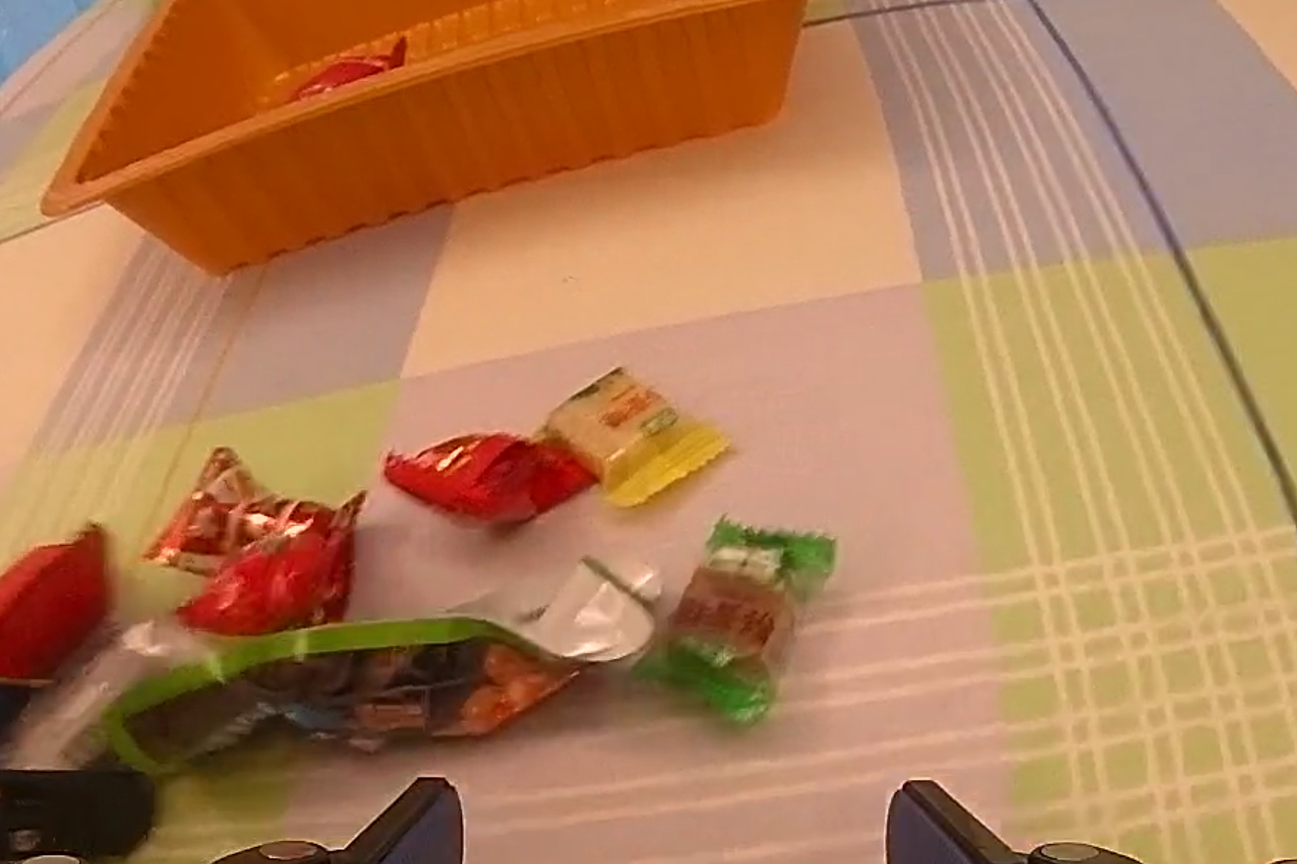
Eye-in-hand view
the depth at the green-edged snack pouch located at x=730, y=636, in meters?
~0.200m
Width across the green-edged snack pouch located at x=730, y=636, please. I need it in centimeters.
~2.2cm
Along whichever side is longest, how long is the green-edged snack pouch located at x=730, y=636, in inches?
~1.4in
